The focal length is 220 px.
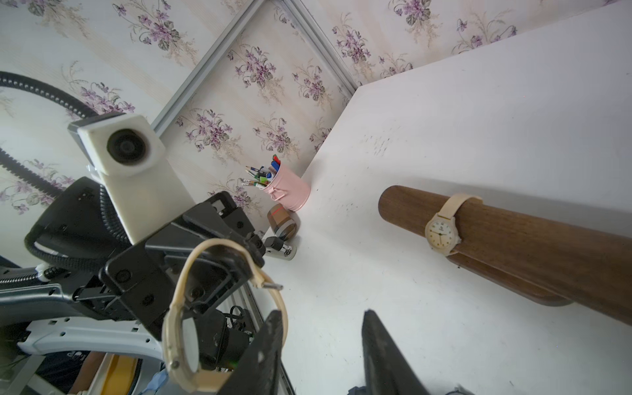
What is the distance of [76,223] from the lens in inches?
7.17

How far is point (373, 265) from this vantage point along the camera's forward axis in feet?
1.220

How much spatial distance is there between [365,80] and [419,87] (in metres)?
0.288

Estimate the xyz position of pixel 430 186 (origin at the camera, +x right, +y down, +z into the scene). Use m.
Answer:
(0.189, -0.015, 0.373)

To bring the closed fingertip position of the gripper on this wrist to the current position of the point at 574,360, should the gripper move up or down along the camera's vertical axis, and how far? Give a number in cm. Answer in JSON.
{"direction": "down", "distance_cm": 7.9}

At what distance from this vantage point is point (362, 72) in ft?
2.490

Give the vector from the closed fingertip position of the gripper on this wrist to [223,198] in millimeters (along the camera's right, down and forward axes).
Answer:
(-74, -49, 77)

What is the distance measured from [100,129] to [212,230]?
0.269 ft

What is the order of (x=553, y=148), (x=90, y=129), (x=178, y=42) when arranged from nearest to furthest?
(x=90, y=129)
(x=553, y=148)
(x=178, y=42)

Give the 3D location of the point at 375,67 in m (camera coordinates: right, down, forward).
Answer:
(0.183, -0.386, 0.712)

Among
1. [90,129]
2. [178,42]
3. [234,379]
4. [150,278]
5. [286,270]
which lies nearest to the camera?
[234,379]

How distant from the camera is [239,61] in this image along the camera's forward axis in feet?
2.150

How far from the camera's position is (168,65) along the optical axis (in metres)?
0.572

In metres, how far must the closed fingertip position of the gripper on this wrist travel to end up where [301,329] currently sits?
0.360

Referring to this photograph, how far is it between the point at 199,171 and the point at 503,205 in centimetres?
70.1

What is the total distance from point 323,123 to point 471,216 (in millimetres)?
673

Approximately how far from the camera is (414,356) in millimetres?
266

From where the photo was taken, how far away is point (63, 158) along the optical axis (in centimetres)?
50.4

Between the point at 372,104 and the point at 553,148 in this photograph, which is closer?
the point at 553,148

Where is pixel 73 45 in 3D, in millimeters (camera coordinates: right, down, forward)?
(-538, -309, 486)

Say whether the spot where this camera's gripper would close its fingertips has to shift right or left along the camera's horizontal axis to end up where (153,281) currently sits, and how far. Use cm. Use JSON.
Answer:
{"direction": "left", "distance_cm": 11.3}

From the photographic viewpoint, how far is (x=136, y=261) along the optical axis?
0.474 feet

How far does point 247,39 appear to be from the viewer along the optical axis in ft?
2.146

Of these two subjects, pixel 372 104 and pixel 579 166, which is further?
pixel 372 104

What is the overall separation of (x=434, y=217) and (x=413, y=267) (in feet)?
0.383

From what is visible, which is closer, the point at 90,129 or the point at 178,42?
the point at 90,129

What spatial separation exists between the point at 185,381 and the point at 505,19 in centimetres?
67.5
